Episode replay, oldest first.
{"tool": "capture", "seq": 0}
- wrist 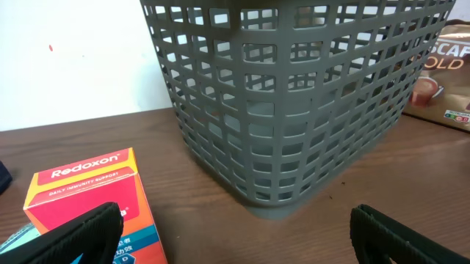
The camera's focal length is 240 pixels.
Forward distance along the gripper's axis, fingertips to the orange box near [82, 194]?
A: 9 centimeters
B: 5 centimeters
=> B
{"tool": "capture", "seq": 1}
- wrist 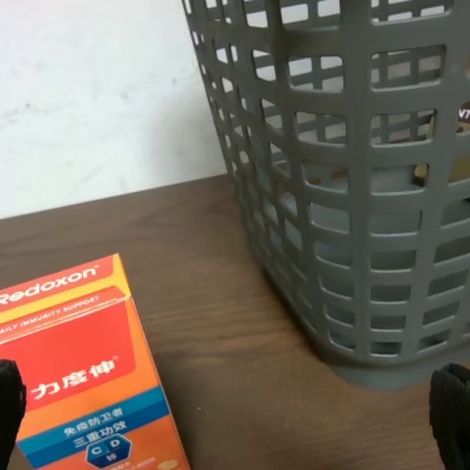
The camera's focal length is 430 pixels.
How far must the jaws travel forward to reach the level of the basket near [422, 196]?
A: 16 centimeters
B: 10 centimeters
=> B
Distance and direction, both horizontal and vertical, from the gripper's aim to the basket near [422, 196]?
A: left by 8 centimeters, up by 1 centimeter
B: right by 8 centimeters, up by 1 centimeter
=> B
